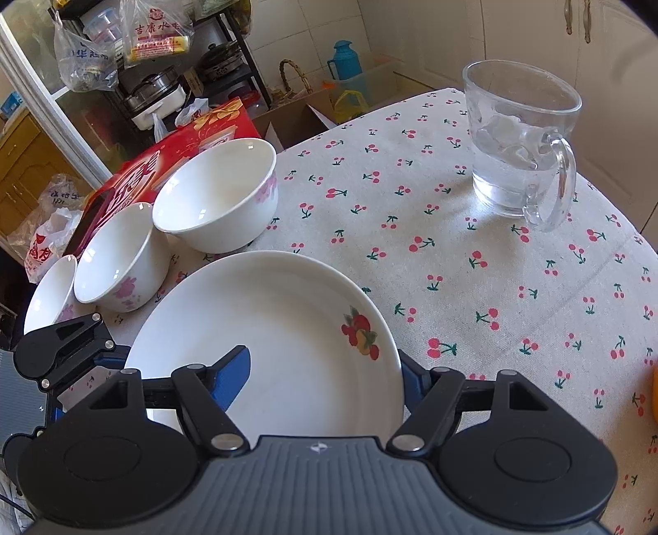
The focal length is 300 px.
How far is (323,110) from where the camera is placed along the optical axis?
878mm

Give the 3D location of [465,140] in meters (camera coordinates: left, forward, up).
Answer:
(-0.138, 0.242, 0.134)

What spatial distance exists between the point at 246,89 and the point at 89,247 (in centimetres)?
133.6

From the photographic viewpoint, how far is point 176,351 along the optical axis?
168 mm

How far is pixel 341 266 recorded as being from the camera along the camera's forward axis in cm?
21.0

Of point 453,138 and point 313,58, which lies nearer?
point 453,138

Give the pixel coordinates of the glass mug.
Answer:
(520, 146)

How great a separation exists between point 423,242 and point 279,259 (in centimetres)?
10.2

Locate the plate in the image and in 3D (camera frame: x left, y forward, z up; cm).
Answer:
(288, 313), at (1.6, 16.3, -1.6)

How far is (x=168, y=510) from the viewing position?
0.04 metres

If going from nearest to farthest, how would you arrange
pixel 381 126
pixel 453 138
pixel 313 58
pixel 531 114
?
pixel 531 114 → pixel 453 138 → pixel 381 126 → pixel 313 58

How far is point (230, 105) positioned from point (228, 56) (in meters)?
0.84

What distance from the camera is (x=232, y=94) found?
1218 mm

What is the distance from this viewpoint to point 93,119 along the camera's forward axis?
2.856 ft

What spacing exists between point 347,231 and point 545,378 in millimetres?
168

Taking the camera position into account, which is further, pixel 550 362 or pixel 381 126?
pixel 381 126

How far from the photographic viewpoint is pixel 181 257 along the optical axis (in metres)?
0.27

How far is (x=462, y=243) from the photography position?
0.19 metres

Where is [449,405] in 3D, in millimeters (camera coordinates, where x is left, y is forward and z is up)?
(-34, 70, -32)
